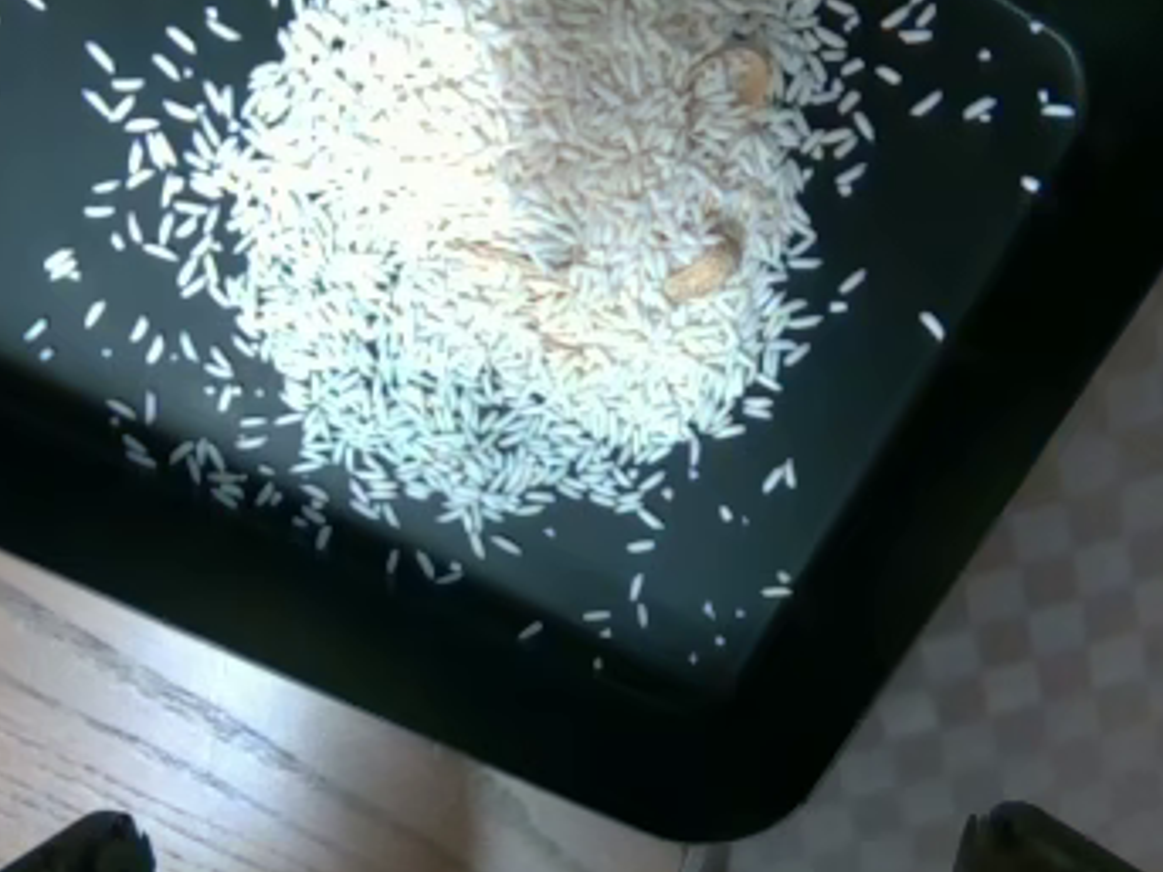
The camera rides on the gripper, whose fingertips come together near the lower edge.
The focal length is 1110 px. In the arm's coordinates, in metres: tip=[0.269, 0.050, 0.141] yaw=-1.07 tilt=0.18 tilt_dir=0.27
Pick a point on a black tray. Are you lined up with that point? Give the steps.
Black tray: pixel (1086, 239)
Where the gripper would land: (518, 440)
Offset right in the picture ≈ 0.113 m
Offset up in the picture ≈ 0.045 m
Picture right, in the arm's axes = (cos(yaw), sin(yaw)) = (cos(-1.07), sin(-1.07)) = (0.480, -0.877)
Picture up, in the arm's axes = (-sin(yaw), cos(yaw)) = (0.877, 0.480)
Move = offset right × picture right + offset up × picture up = 0.113 × (0.480, -0.877) + 0.045 × (0.877, 0.480) = (0.094, -0.078) m
Target = tip + move = (0.269, 0.050) + (0.094, -0.078) = (0.363, -0.028) m
Length of the move = √(0.094² + (-0.078)²) = 0.122 m
Lined up (within 0.02 m)? 0.122 ≥ 0.02, so no
